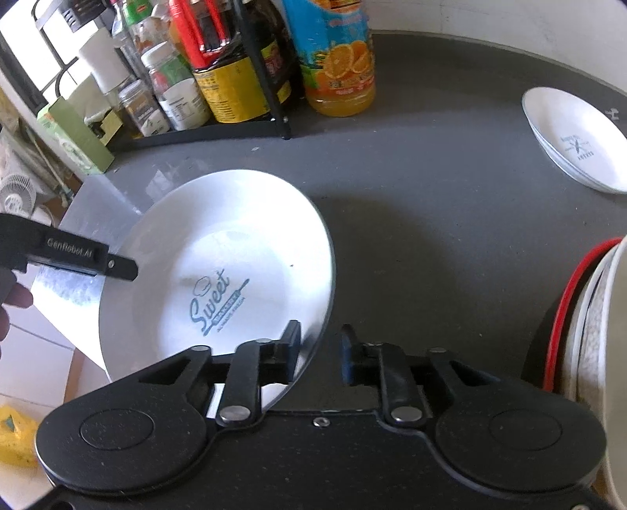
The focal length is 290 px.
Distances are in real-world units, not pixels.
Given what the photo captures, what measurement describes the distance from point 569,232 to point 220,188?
30.4 centimetres

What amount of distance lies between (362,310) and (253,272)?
0.081 m

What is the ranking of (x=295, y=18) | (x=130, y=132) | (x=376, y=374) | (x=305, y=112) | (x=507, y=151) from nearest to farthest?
(x=376, y=374), (x=295, y=18), (x=507, y=151), (x=305, y=112), (x=130, y=132)

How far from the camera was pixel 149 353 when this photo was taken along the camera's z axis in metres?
0.179

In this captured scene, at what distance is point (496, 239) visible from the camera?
0.207 m

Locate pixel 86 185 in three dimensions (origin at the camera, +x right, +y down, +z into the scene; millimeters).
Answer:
(-422, -130, 387)

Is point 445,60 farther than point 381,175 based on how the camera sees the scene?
Yes

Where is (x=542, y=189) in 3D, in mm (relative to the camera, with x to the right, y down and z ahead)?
(214, -65, 217)

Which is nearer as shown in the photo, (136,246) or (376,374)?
(376,374)

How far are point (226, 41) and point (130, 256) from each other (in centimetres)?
22.2

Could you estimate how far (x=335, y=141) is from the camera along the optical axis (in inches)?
11.39

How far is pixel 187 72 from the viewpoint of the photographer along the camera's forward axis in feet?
0.955

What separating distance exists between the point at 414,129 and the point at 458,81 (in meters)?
0.136

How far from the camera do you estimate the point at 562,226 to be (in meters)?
0.197

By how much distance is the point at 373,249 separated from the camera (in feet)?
0.739

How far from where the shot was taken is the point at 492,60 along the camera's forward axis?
0.296 meters

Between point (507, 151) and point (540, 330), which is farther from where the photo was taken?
point (507, 151)

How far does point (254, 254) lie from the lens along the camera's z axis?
0.663ft

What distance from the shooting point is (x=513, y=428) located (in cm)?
4.4

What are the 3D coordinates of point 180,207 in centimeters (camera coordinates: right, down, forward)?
(-11.4, -4.0, 21.4)

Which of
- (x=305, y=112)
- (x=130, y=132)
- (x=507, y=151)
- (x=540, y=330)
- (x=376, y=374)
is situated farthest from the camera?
(x=130, y=132)

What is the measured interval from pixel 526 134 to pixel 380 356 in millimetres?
320

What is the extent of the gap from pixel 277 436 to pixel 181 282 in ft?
0.609
